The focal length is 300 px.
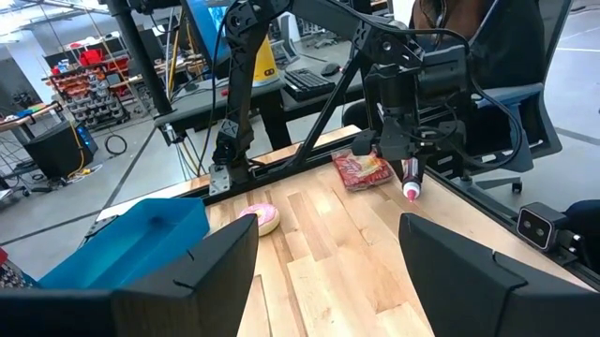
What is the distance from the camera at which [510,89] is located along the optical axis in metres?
1.09

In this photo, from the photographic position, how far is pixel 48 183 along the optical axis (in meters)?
3.71

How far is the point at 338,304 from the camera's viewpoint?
0.40 m

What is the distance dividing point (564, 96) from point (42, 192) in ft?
18.44

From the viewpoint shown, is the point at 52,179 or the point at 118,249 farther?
the point at 52,179

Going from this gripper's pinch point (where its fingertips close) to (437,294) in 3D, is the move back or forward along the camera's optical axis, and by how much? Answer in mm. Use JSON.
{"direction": "back", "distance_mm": 28}

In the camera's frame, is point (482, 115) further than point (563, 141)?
No

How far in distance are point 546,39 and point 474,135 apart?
15.48 inches

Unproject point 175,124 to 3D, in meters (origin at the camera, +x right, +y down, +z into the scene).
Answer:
(-0.431, -0.161, 1.029)

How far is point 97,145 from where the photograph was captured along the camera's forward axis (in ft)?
15.38

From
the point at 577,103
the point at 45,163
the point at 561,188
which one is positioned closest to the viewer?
the point at 561,188

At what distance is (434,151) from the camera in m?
0.51

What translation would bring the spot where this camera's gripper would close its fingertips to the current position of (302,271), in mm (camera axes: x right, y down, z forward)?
(-11, 135, 356)

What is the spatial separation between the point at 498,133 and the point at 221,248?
4.571 ft

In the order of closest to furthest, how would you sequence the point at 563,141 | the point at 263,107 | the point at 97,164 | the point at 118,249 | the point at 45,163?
the point at 118,249
the point at 263,107
the point at 563,141
the point at 45,163
the point at 97,164

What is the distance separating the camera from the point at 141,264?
47.9 cm

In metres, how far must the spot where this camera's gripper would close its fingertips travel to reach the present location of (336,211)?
0.47

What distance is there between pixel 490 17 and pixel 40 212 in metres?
4.16

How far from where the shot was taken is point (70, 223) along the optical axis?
276.5 cm

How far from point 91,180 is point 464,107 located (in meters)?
4.10

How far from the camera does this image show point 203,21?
0.99 meters

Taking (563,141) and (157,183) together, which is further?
(157,183)

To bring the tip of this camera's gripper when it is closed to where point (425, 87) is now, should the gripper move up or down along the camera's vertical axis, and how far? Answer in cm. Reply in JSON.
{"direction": "up", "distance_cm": 14.8}

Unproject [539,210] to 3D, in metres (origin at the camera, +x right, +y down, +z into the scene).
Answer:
(0.301, 0.049, 0.382)

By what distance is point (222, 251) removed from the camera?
0.243ft

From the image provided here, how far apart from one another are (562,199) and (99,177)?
4.34 m

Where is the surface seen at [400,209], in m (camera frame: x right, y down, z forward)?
(0.173, 0.067, 0.536)
